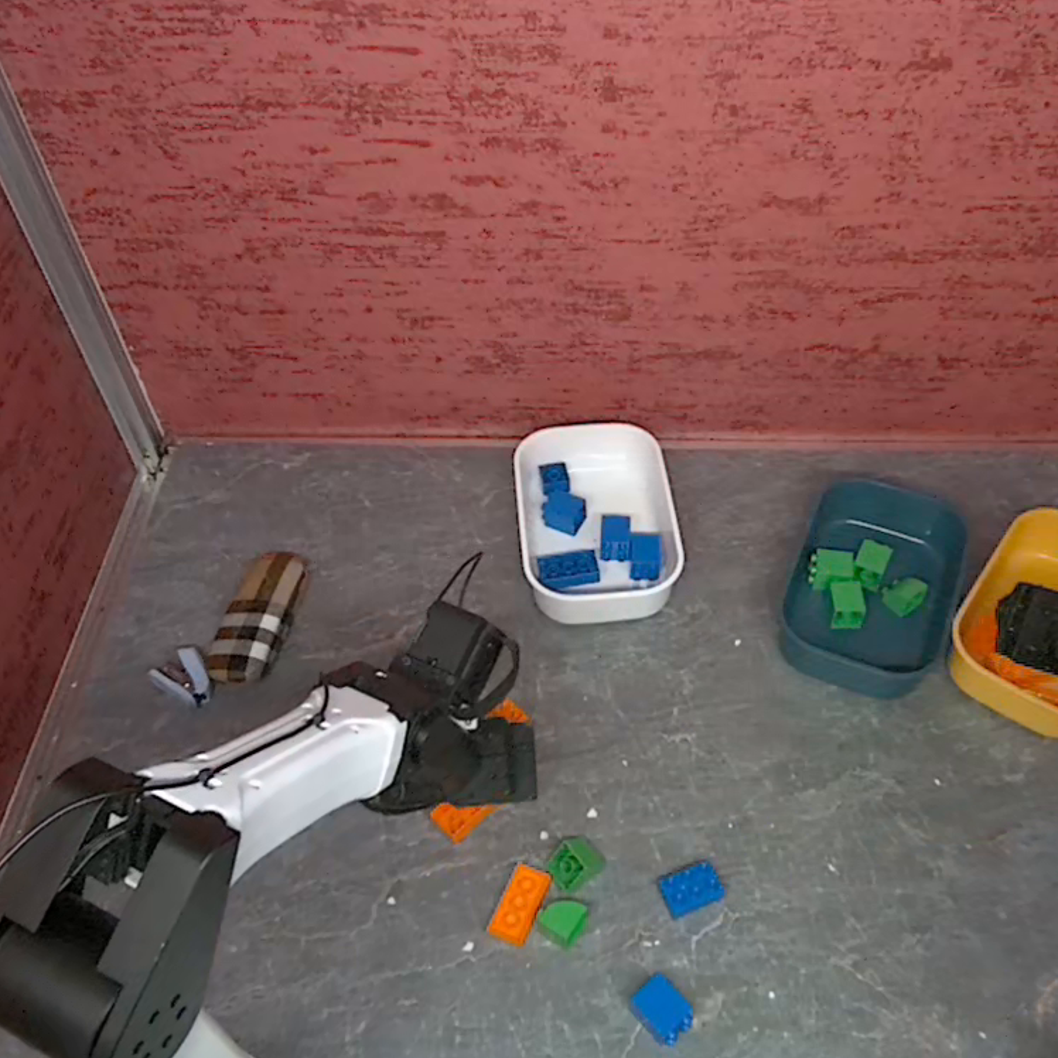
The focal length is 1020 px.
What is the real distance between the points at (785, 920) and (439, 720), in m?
0.392
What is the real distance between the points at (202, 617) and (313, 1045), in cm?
45.7
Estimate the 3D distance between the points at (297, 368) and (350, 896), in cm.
60.2
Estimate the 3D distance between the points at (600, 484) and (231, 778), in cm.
71.3
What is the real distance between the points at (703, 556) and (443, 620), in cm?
44.9
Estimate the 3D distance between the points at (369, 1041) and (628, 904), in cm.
23.8
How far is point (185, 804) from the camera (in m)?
0.492
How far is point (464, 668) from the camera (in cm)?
76.2
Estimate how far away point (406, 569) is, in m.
1.129
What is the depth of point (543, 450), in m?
1.163
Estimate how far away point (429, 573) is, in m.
1.122
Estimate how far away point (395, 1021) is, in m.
0.834
